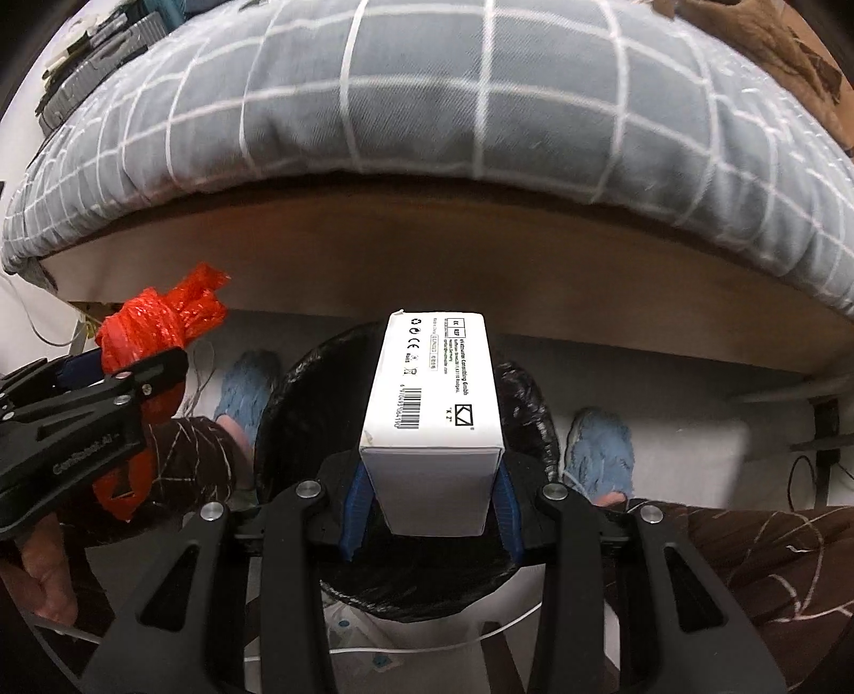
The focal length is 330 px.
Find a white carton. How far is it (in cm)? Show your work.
Pixel: (434, 385)
Endpoints: (363, 422), (501, 426)
Size in pixels = √((501 - 363)² + (426 - 422)²) = 138 px
Real size ≈ 3.9 cm
Distance = focal length · real size / size in pixels = 330 · 3.9 / 138 = 9.3 cm
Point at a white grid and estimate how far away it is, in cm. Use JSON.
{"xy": [427, 90], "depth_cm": 8.7}
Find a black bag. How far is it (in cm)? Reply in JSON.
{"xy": [298, 405], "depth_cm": 31.4}
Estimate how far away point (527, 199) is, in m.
0.145
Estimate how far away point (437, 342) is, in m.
0.120
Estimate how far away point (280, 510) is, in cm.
6.6
